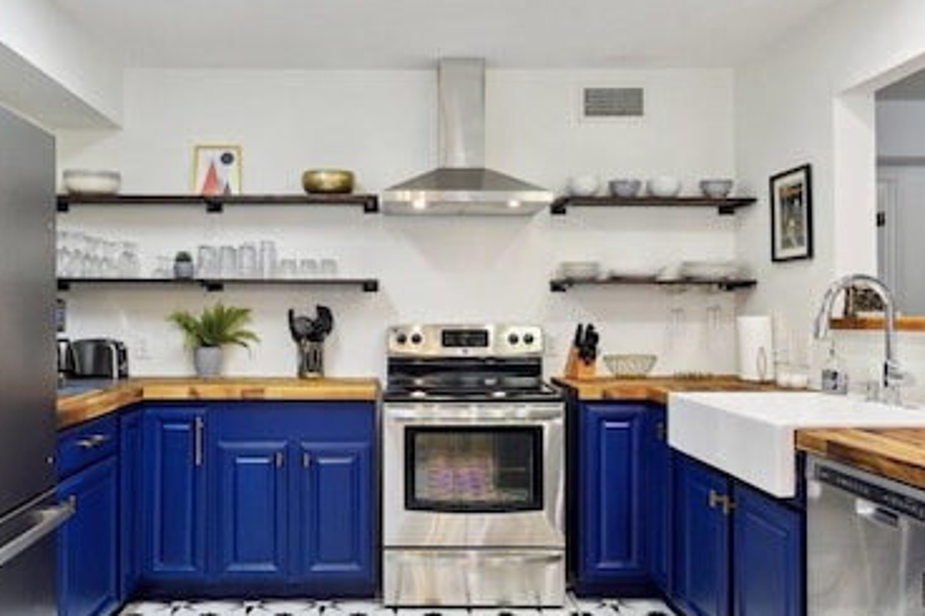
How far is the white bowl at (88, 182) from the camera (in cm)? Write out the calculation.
Endpoints: (62, 182), (121, 183)
Actual size ≈ 28.3 cm
Size in the image = √((121 - 62)² + (183 - 182)²) = 59 px
Focal length ≈ 730 px
Distance from the camera = focal length · actual size / size in the image = 730 · 28.3 / 59 = 350.2 cm
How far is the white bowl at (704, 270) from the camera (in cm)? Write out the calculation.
Endpoints: (678, 270), (737, 270)
Actual size ≈ 29.1 cm
Size in the image = 737 - 678 = 59 px
Distance from the camera = focal length · actual size / size in the image = 730 · 29.1 / 59 = 360.1 cm
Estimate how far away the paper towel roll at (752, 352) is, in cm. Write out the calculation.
Endpoints: (754, 315), (756, 382)
Actual size ≈ 30.5 cm
Size in the image = √((756 - 754)² + (382 - 315)²) = 67 px
Distance from the camera = focal length · actual size / size in the image = 730 · 30.5 / 67 = 332.3 cm
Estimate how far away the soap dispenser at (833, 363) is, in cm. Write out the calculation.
Endpoints: (831, 339), (834, 394)
Actual size ≈ 20.2 cm
Size in the image = √((834 - 831)² + (394 - 339)²) = 55 px
Distance from the camera = focal length · actual size / size in the image = 730 · 20.2 / 55 = 268.1 cm
